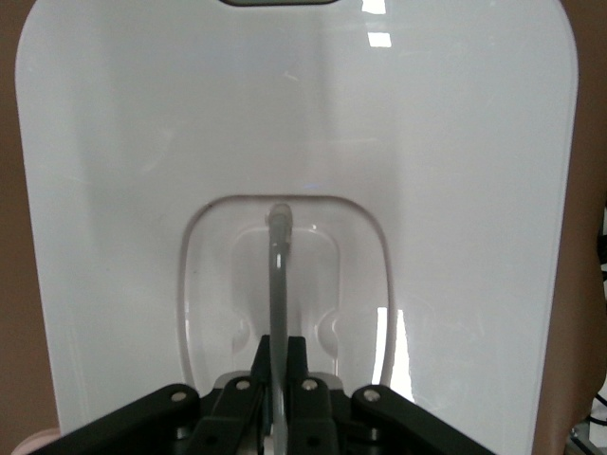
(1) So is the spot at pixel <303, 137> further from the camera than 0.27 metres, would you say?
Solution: no
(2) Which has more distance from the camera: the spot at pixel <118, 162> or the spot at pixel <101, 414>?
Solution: the spot at pixel <101, 414>
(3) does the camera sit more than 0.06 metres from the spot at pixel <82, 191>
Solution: yes
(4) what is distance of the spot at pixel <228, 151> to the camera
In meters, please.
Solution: 0.151 metres
